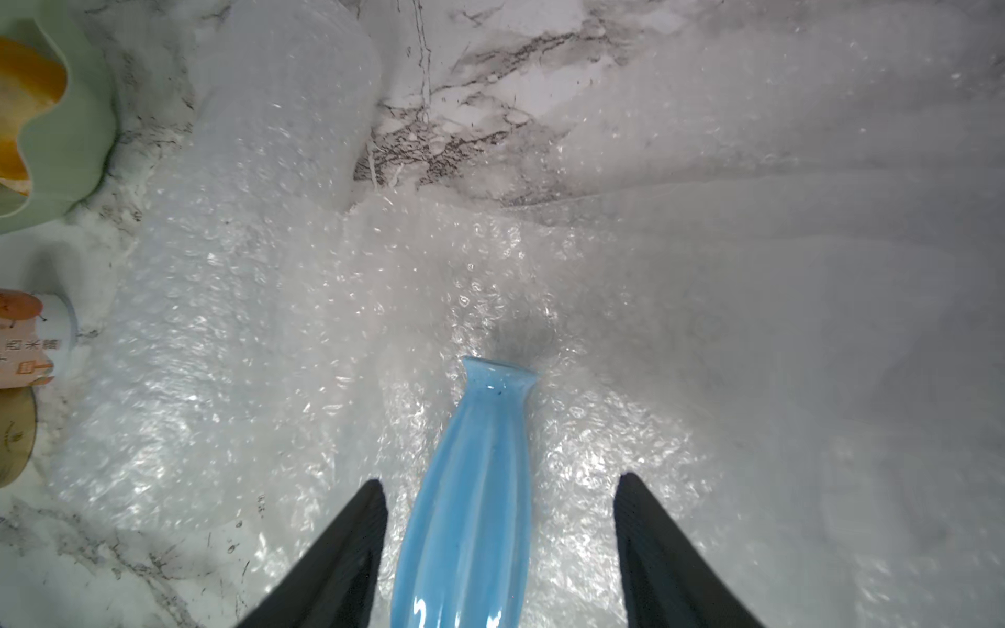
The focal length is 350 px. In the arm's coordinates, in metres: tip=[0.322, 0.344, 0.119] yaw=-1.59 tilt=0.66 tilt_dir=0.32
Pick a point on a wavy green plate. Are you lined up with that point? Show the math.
Wavy green plate: at (81, 138)
Where the gripper would land if it went straight down: (522, 456)
Offset right in the image ≈ -0.334 m
Offset up in the image ≈ 0.190 m
Image right, in the arm's axes = (cos(yaw), sin(yaw)) = (cos(-1.59), sin(-1.59)) = (-0.019, -1.000)
Image up, in the arm's axes = (-sin(yaw), cos(yaw)) = (1.000, -0.019)
Move = offset right × image right + offset up × image up = -0.334 × (-0.019, -1.000) + 0.190 × (1.000, -0.019) = (0.196, 0.330) m
Target = tip + move = (0.322, 0.344) + (0.196, 0.330) = (0.518, 0.674) m
Distance to move = √(0.196² + 0.330²) = 0.384 m
Lined up (within 0.02 m)? 0.384 ≥ 0.02, so no
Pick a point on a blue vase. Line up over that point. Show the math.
Blue vase: at (466, 548)
Where the gripper would land if it went straight down: (522, 456)
Offset right in the image ≈ -0.016 m
Offset up in the image ≈ -0.023 m
Image right, in the arm's axes = (cos(yaw), sin(yaw)) = (cos(-1.59), sin(-1.59)) = (-0.019, -1.000)
Image up, in the arm's axes = (-sin(yaw), cos(yaw)) = (1.000, -0.019)
Move = offset right × image right + offset up × image up = -0.016 × (-0.019, -1.000) + (-0.023) × (1.000, -0.019) = (-0.023, 0.016) m
Target = tip + move = (0.322, 0.344) + (-0.023, 0.016) = (0.299, 0.360) m
Distance to move = √((-0.023)² + 0.016²) = 0.028 m
Lined up before moving (within 0.02 m)? 0.028 ≥ 0.02, so no
